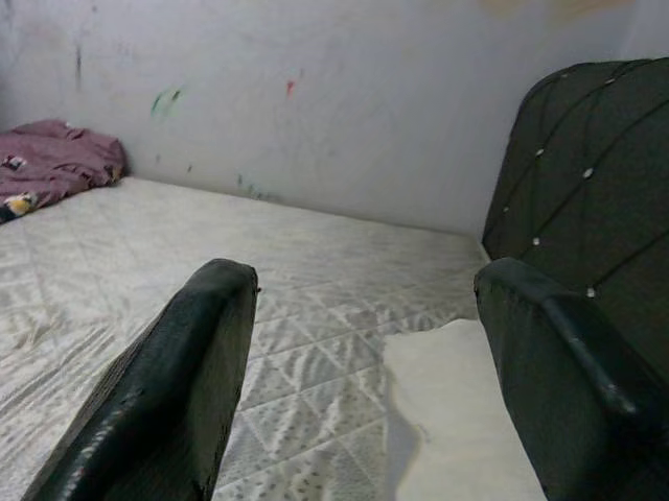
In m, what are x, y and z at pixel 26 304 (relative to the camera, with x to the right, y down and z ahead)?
(-0.538, 0.103, 0.738)

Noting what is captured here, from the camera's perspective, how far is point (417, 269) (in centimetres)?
108.2

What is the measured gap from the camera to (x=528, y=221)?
3.208ft

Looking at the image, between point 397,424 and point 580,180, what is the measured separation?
580 mm

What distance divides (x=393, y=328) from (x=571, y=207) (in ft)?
1.33

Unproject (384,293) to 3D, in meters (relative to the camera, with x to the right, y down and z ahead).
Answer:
(0.110, 0.108, 0.945)

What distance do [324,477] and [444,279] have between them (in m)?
0.64

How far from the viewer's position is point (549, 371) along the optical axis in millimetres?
71

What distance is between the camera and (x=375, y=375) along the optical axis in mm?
696

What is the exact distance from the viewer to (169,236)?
3.501ft

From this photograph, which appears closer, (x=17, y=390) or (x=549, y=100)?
(x=17, y=390)

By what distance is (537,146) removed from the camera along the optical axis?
100.4 cm

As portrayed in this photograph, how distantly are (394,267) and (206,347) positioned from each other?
102.7 cm

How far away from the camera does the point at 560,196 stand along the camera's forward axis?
84.3 cm

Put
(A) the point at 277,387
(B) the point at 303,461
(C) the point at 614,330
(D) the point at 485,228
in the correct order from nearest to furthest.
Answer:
(C) the point at 614,330 → (B) the point at 303,461 → (A) the point at 277,387 → (D) the point at 485,228

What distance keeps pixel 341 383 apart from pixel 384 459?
0.467ft

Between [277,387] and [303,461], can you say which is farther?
[277,387]

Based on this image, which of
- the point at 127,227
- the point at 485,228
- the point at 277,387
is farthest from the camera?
the point at 485,228

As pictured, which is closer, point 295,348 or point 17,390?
point 17,390

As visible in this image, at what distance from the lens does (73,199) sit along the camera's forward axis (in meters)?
1.21

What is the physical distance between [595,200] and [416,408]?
0.49 m

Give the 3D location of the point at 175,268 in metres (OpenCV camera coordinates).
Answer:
(-0.347, 0.051, 0.920)

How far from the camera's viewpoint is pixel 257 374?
65.6cm
